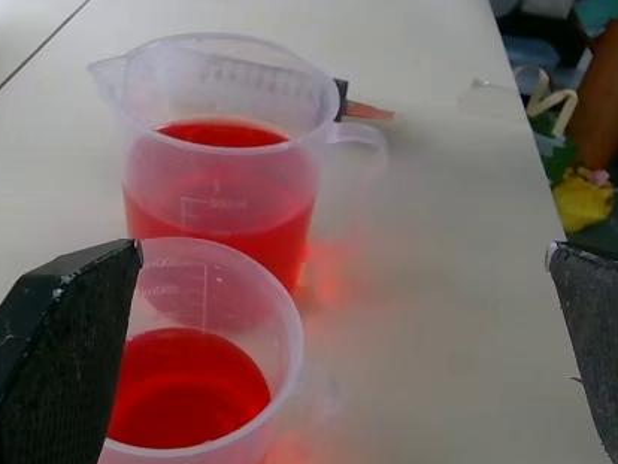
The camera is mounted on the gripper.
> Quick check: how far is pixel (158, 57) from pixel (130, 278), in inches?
Around 7 in, point to point.
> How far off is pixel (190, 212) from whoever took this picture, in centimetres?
Around 23 cm.
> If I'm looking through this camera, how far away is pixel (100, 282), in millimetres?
Estimated at 82 mm.
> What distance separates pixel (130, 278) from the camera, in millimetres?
The depth is 98 mm.
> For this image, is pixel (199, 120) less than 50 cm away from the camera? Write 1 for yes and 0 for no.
1
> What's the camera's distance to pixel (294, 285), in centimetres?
I'd estimate 30 cm.
